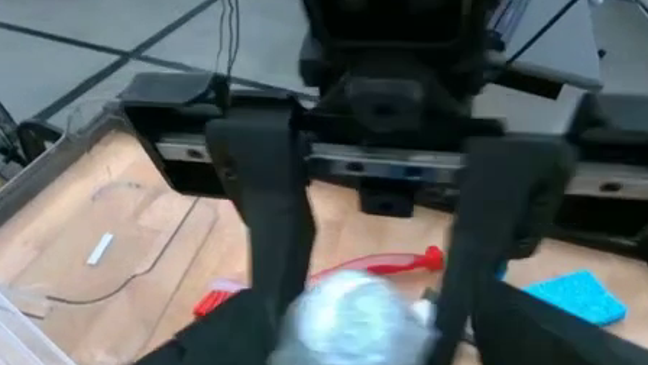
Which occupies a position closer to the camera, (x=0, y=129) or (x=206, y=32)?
(x=0, y=129)

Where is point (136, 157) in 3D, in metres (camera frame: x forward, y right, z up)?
(0.606, -0.242, 0.032)

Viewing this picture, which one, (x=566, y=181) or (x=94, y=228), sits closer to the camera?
(x=566, y=181)

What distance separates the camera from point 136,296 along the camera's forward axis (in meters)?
0.44

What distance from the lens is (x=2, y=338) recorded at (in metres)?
0.25

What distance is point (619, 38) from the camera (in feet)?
12.83

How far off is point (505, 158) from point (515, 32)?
919mm

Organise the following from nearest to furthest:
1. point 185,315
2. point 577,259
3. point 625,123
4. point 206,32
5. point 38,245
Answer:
point 625,123
point 185,315
point 38,245
point 577,259
point 206,32

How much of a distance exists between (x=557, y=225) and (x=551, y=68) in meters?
0.79

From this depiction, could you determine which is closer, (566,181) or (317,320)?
(317,320)

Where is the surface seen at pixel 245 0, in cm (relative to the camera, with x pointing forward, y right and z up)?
(363.5, -59.8, 137.4)

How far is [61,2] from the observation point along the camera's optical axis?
3.21m

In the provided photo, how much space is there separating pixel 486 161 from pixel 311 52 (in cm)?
6.6

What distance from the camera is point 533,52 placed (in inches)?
35.12

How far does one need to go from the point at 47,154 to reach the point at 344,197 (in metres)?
0.36

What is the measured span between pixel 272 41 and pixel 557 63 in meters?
2.47

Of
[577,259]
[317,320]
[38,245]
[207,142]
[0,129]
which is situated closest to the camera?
[317,320]

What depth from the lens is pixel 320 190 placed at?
0.60 metres

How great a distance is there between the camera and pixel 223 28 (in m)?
3.17

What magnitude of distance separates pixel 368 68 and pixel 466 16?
0.107 ft

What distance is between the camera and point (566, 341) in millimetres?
69

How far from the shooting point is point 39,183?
0.54 meters

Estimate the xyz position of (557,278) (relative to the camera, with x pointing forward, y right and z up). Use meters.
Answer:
(0.510, 0.259, -0.107)
